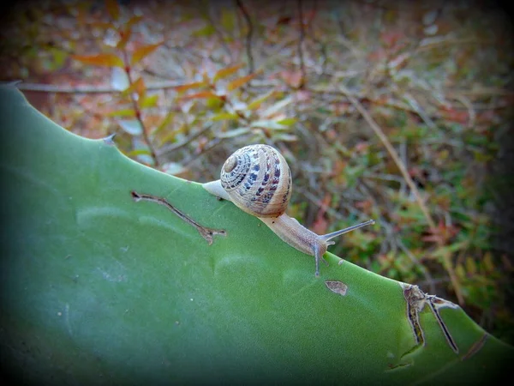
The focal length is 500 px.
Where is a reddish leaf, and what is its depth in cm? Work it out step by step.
Location: (100, 60)
Edges: (71, 57), (122, 62)
Size in pixels = √((122 − 71)² + (62 − 57)²) = 51 px
True size ≈ 4.7 cm
Depth = focal length × true size ÷ size in pixels = 500 × 4.7 ÷ 51 = 46.1 cm
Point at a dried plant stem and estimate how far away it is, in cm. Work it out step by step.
Location: (409, 183)
Edges: (341, 86), (463, 304)
Size in pixels = √((463 − 341)² + (304 − 86)²) = 250 px
True size ≈ 30.0 cm
Depth = focal length × true size ÷ size in pixels = 500 × 30.0 ÷ 250 = 60.0 cm
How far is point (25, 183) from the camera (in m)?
0.304
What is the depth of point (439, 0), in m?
0.745
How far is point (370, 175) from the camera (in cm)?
69.9
